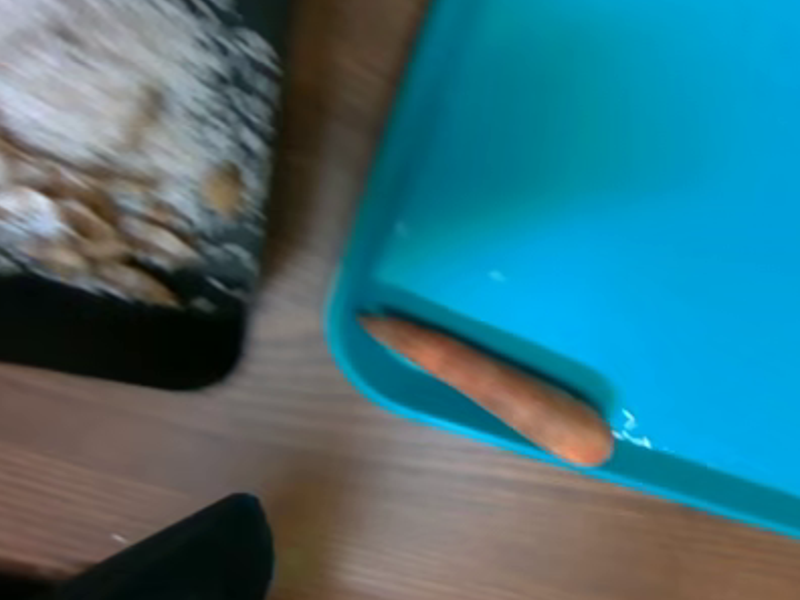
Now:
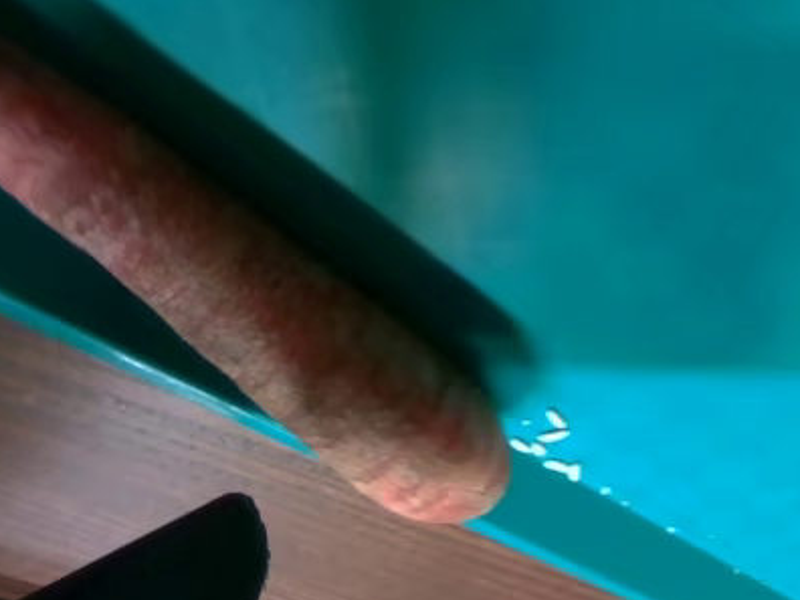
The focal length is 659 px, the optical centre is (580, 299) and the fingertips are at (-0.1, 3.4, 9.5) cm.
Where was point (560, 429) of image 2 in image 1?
[630, 418]
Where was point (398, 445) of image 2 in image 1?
[564, 425]
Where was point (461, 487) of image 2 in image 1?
[593, 440]
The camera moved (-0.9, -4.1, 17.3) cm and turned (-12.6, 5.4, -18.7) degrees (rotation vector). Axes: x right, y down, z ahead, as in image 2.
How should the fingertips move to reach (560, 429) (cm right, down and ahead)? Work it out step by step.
Same point in image 1: (630, 418)
Lens distortion: small
With the camera's turn undone = (630, 418) rotated by (12.6, -5.4, 18.7) degrees = (552, 274)
Parallax in y = 274 - 429 = -155 px
Pixels from centre = 274 - 299 = -25 px
Depth = (focal length * move down - pixels from centre * move ahead) / parallax = (659 * (-4.1) - (-25) * 17.3) / (-155) = (-2701.9 - (-432.5)) / (-155) = -2269.4 / (-155) = 14.6 cm
Right of the camera = (x - centre x) * depth / focal length = (560 - 580) * 14.6 / 659 = -0.4 cm
Down from the camera = (y - centre y) * depth / focal length = (429 - 299) * 14.6 / 659 = 2.9 cm
From the fingertips = (right, down, depth) - fingertips = (-0.4, 2.9, 14.6) - (-0.1, 3.4, 9.5) = (-0.3, -0.5, 5.1) cm
Between the fingers? no
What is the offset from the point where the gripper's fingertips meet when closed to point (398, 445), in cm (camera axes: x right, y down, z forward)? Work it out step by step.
Same point in image 1: (564, 425)
Lens distortion: small
With the camera's turn undone = (564, 425) rotated by (12.6, -5.4, 18.7) degrees = (487, 260)
Parallax in y = 260 - 445 = -185 px
Pixels from centre = 260 - 299 = -39 px
Depth = (focal length * move down - pixels from centre * move ahead) / parallax = (659 * (-4.1) - (-39) * 17.3) / (-185) = (-2701.9 - (-674.7)) / (-185) = -2027.2 / (-185) = 11.0 cm
Right of the camera = (x - centre x) * depth / focal length = (398 - 580) * 11.0 / 659 = -3.0 cm
Down from the camera = (y - centre y) * depth / focal length = (445 - 299) * 11.0 / 659 = 2.4 cm
From the fingertips = (right, down, depth) - fingertips = (-3.0, 2.4, 11.0) - (-0.1, 3.4, 9.5) = (-2.9, -1.0, 1.5) cm
Between the fingers? no
